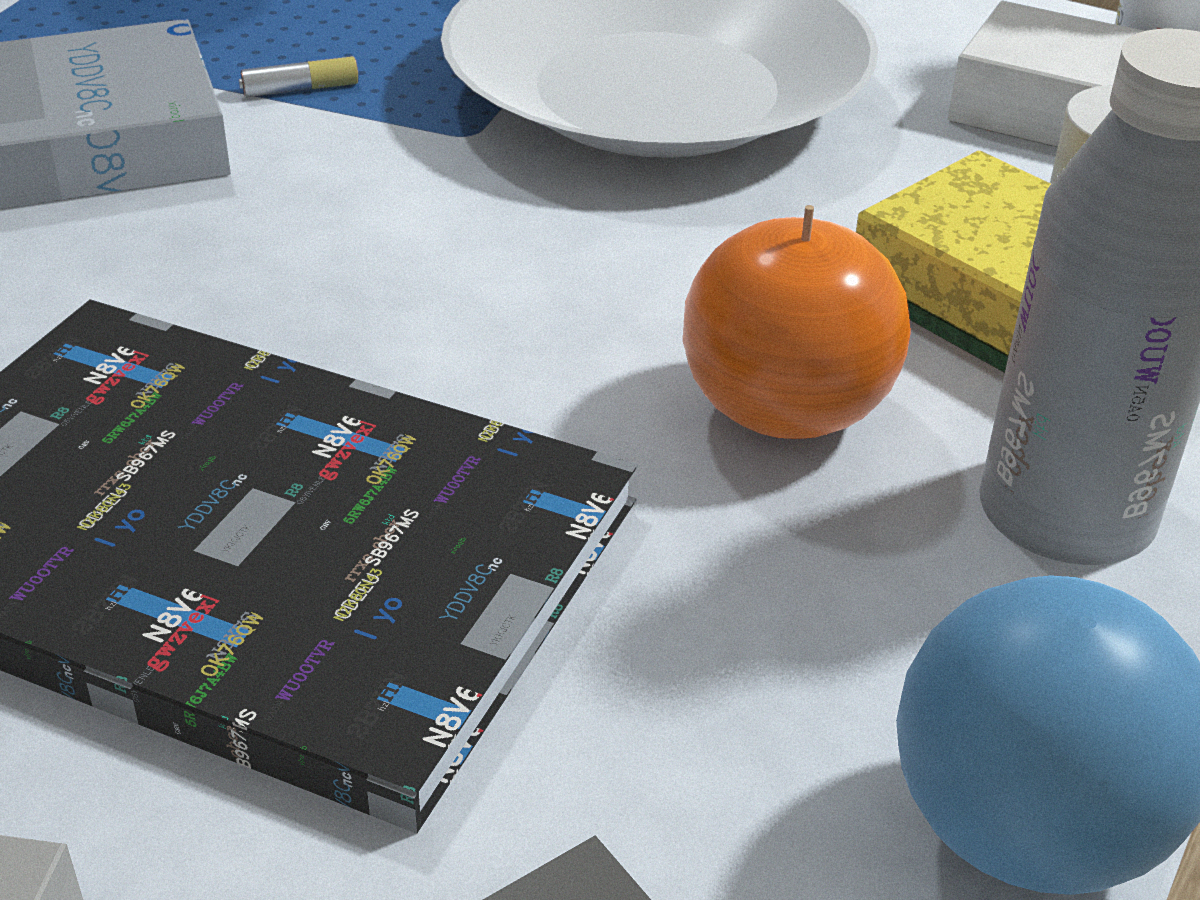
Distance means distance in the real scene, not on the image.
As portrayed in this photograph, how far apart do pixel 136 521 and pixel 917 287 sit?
9.79 inches

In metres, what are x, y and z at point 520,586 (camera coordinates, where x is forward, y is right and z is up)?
(0.411, -0.020, -0.034)

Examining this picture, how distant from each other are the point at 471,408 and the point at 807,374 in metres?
0.10

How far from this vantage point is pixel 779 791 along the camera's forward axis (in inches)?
14.96

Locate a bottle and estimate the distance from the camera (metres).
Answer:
[1108, 325], 0.394 metres

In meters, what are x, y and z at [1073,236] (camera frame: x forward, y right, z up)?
(0.390, 0.112, 0.051)

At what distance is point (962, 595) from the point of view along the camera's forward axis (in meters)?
0.43

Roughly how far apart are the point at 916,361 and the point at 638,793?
0.19 meters

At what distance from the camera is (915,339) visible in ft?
1.71

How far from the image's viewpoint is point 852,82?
1.990 ft

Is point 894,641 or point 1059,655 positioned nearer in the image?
point 1059,655

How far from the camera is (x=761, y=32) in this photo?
0.67m

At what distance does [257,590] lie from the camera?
40.8cm

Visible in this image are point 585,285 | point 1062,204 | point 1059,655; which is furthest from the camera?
point 585,285

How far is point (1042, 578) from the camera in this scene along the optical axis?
1.149 ft

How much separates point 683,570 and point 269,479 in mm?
113

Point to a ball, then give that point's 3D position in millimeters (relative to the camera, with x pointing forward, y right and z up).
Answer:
[1054,734], at (320, 88, -55)

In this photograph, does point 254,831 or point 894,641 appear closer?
point 254,831

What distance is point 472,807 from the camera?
37.5 centimetres
